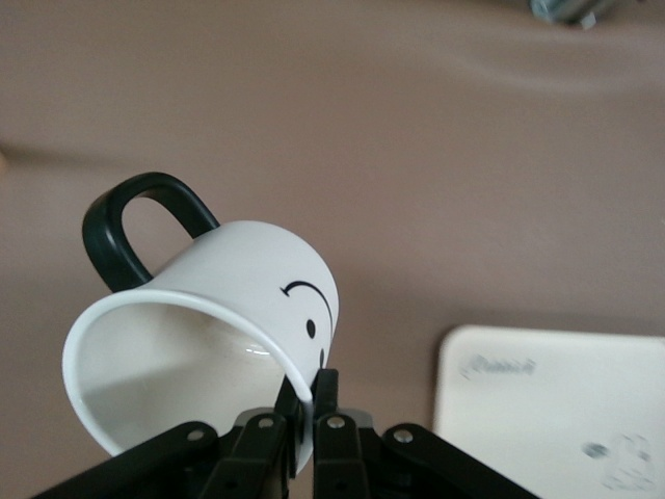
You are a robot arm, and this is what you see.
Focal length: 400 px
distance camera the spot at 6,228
16.6 in.
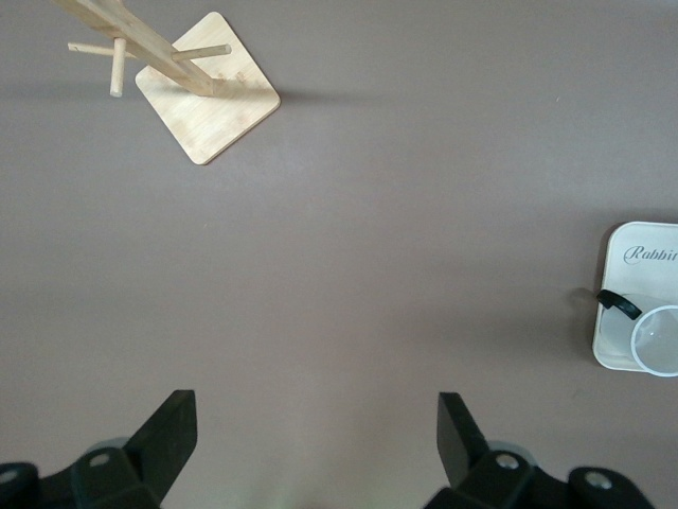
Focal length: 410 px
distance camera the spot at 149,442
4.6 in.
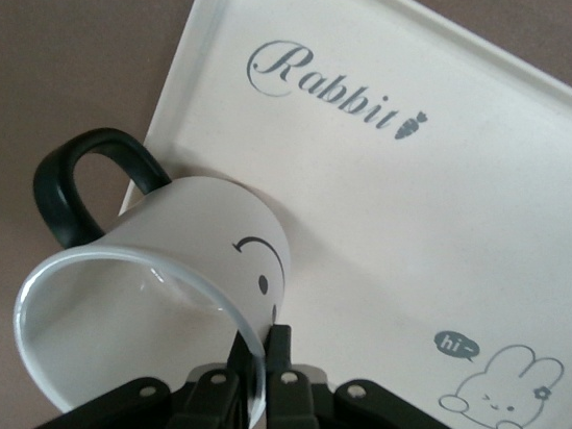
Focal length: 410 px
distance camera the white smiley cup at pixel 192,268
5.0 in.
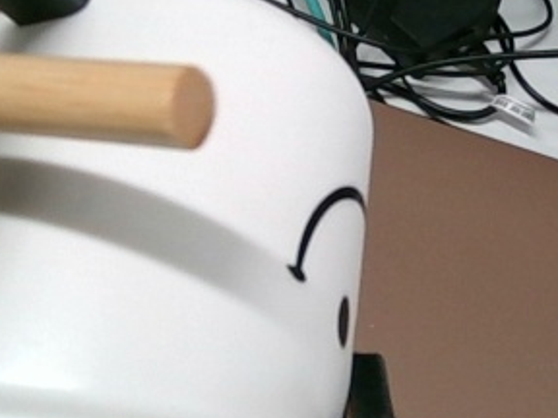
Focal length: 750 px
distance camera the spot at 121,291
4.1 in.
